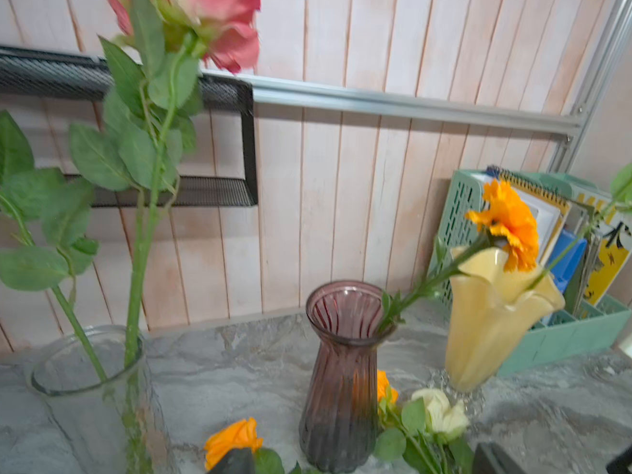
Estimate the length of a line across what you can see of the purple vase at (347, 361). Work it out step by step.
True size ≈ 22.0 cm
Opposite edges: (342, 472), (352, 280)
Apparent size = sqrt((352 - 342)^2 + (472 - 280)^2) = 192 px
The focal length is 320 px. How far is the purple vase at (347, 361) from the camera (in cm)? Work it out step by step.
Distance = focal length * true size / apparent size = 320 * 22.0 / 192 = 36.7 cm
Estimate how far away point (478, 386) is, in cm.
47.3
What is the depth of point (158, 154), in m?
0.263
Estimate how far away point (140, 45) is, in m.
0.236
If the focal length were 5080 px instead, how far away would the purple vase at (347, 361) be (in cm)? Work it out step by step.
Distance = focal length * true size / apparent size = 5080 * 22.0 / 192 = 582.1 cm
